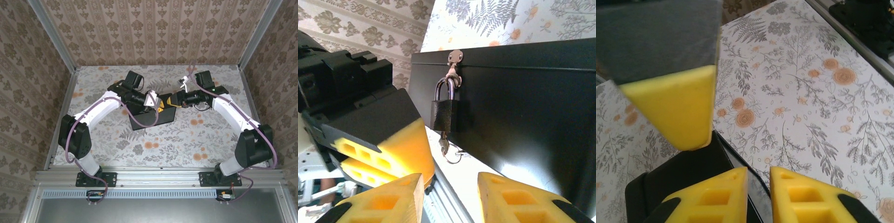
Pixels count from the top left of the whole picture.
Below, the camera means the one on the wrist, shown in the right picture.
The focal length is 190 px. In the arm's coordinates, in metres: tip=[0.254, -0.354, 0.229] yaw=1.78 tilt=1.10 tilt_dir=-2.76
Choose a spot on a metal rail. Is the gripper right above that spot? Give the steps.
Metal rail: pixel (875, 64)
Where the gripper would land: (809, 216)
Error right in the image ≈ 0.161 m
Error up in the image ≈ 0.240 m
Image right, in the arm's axes = (cos(yaw), sin(yaw)) = (cos(1.78), sin(1.78)) = (-0.208, 0.978)
Image up, in the arm's axes = (-sin(yaw), cos(yaw)) = (-0.978, -0.208)
Move = error right · image right + error up · image up = 0.161 · (-0.208, 0.978) + 0.240 · (-0.978, -0.208) = (-0.268, 0.108) m
Goal = tip + move = (0.254, -0.354) + (-0.268, 0.108) = (-0.014, -0.246) m
Distance to move = √((-0.268)² + 0.108²) = 0.289 m
Lined up (within 0.02 m)? 0.289 ≥ 0.02, so no
